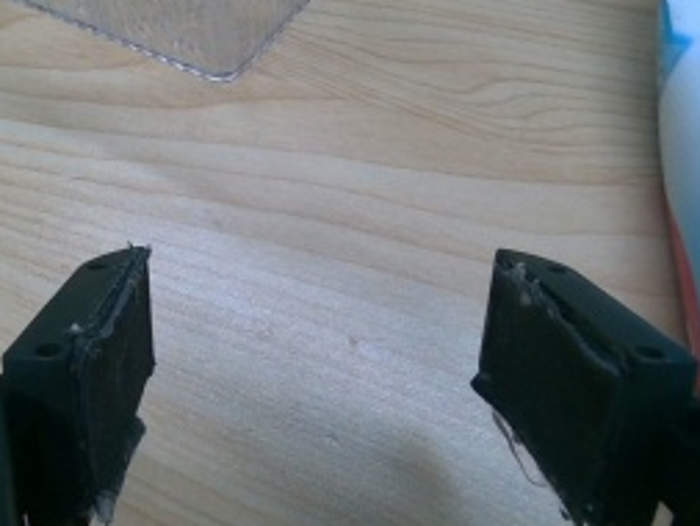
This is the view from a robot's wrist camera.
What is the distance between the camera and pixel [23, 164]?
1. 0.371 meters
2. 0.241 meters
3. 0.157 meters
3. 0.157 meters
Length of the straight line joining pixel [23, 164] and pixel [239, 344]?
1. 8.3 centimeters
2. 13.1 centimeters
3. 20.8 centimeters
1. 8.3 centimeters
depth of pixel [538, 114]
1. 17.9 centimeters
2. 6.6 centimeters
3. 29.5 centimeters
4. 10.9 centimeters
1. 17.9 centimeters
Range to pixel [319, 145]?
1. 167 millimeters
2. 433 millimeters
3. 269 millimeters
1. 167 millimeters
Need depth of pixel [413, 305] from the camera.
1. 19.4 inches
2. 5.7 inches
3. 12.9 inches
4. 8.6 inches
2. 5.7 inches
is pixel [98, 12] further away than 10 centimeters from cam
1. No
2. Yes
2. Yes
